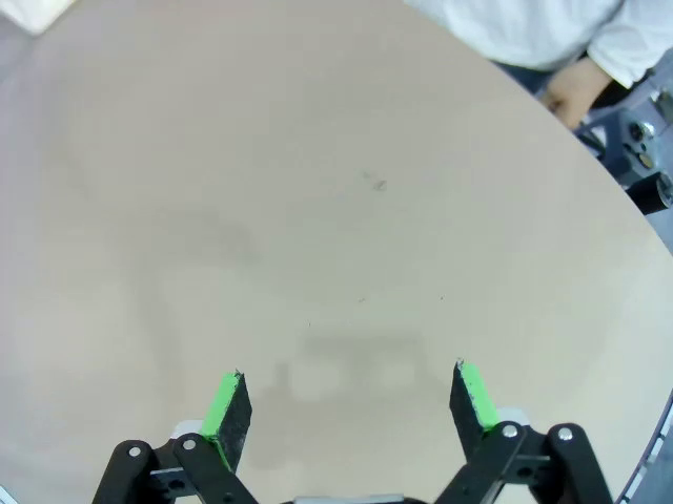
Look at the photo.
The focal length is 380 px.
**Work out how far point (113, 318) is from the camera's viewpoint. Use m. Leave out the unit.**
0.243

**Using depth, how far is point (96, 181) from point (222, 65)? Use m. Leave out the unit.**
0.141

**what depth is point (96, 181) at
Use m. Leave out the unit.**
0.255

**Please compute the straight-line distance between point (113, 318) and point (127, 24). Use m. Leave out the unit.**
0.272

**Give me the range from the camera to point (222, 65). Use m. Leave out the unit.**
0.286

